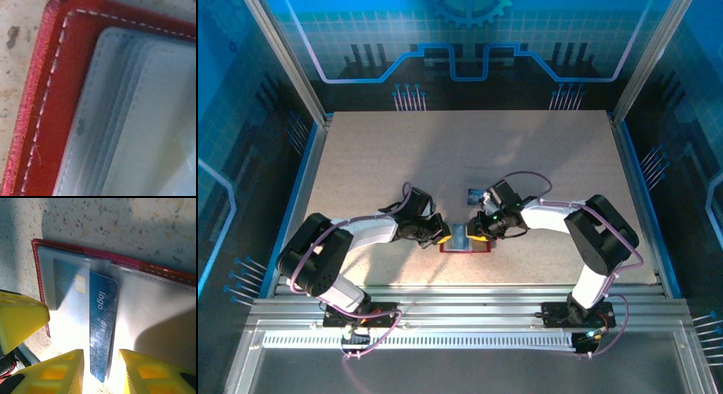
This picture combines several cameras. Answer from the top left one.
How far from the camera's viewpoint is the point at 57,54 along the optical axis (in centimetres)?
7.0

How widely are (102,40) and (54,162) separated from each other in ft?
0.089

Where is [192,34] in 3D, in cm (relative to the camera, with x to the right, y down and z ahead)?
(2.4, -1.6, 9.1)

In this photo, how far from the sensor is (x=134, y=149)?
0.284 feet

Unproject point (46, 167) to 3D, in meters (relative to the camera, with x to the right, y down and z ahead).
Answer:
(-0.011, 0.015, 0.078)

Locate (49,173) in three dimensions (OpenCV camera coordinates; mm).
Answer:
(-10, 16, 78)

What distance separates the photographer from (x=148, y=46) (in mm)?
75

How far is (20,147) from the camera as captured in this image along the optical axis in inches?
2.96

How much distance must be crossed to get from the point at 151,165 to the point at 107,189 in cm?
1.4

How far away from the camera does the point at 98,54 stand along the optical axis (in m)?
0.073

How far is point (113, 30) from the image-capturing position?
0.239ft

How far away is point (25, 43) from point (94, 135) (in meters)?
0.024

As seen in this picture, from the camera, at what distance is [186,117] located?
0.307 feet

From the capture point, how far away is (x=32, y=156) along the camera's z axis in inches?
2.97

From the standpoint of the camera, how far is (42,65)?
70mm
